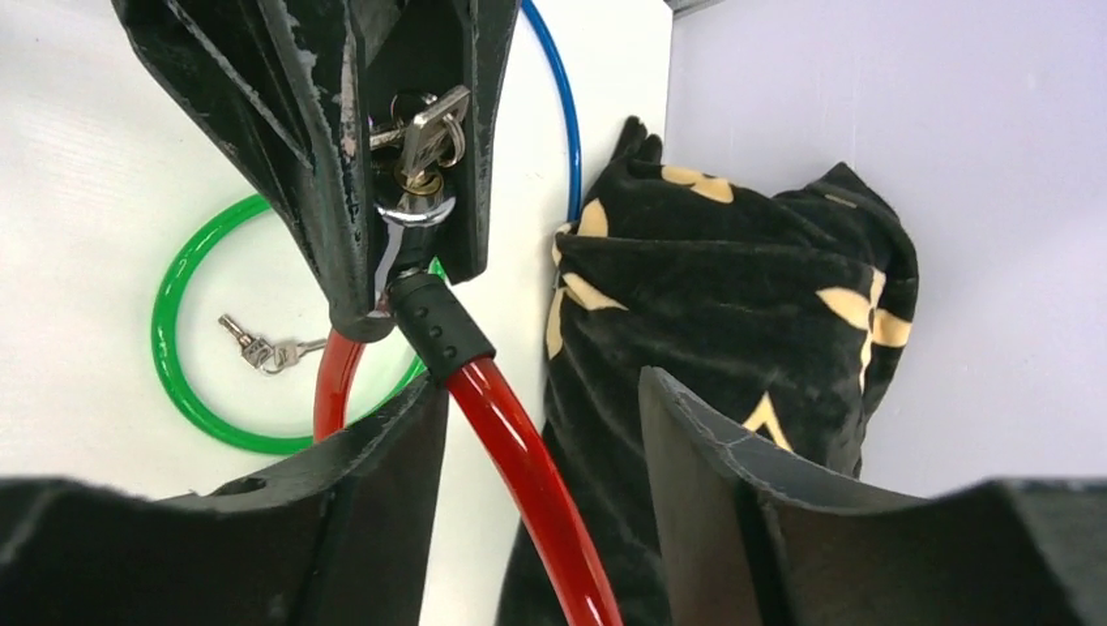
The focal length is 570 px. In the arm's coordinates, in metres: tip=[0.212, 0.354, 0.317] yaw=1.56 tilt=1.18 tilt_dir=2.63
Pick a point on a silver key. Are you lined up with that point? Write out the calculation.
Silver key: at (290, 351)
Spot straight below the gripper: (181, 359)
Gap right in the image: about 0.069 m
Gap up in the image: about 0.005 m
Image right, in the arm's axes = (cos(yaw), sin(yaw)) = (cos(1.56), sin(1.56)) = (0.011, 1.000)
Image up, in the arm's axes = (-sin(yaw), cos(yaw)) = (-1.000, 0.011)
Move = gap right * image right + gap up * image up = 0.069 * (0.011, 1.000) + 0.005 * (-1.000, 0.011) = (-0.004, 0.069) m
New position = tip + move = (0.212, 0.354) + (-0.004, 0.069) = (0.208, 0.423) m
Distance to move = sqrt((-0.004)^2 + 0.069^2) = 0.069 m
Lined up (within 0.02 m)? 0.069 >= 0.02, so no
